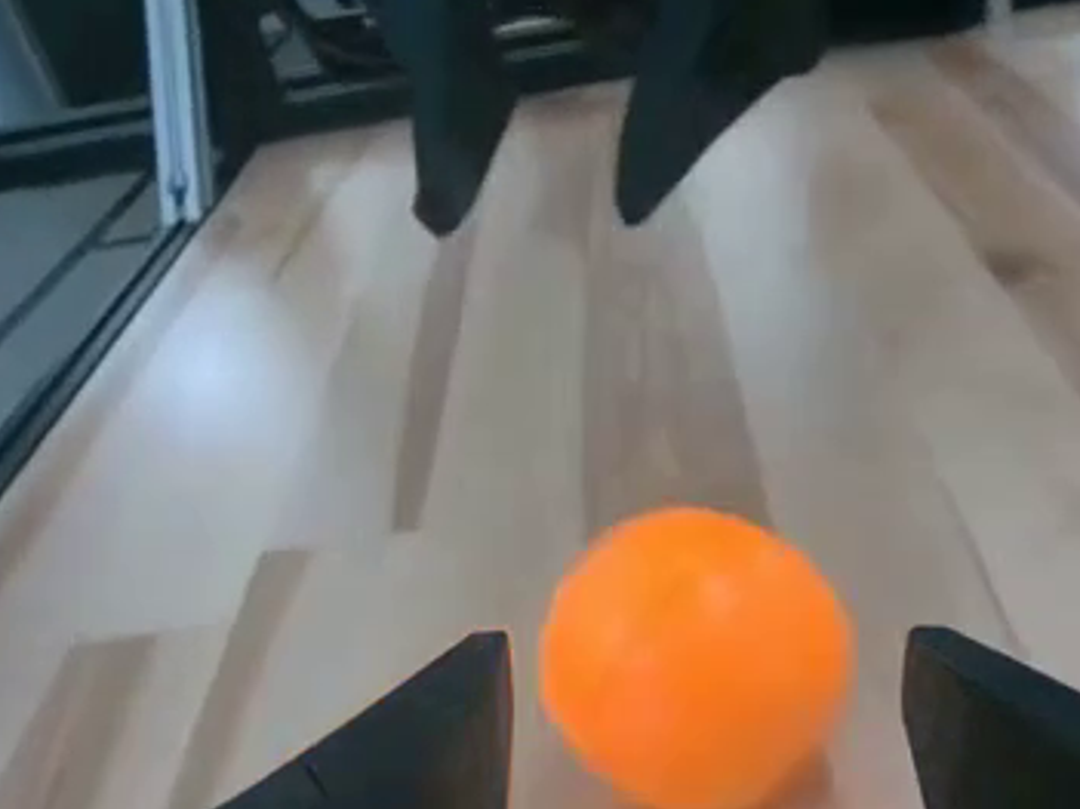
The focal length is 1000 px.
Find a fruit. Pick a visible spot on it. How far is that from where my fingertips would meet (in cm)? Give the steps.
Where the fingertips would meet: pixel (715, 667), depth ≈ 10.9 cm
Fruit: pixel (696, 659), depth ≈ 15.3 cm
Forward = object depth − fingertip depth = 15.3 − 10.9 = 4.4 cm
Right of the fingertips ≈ 0.1 cm
Down from the fingertips ≈ 0.6 cm
Total distance = √(forward² + right² + down²) = √(4.4² + 0.1² + 0.6²) = 4.4 cm
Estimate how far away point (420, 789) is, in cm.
7.2
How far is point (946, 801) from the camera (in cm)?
9.5
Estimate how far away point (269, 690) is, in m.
0.221
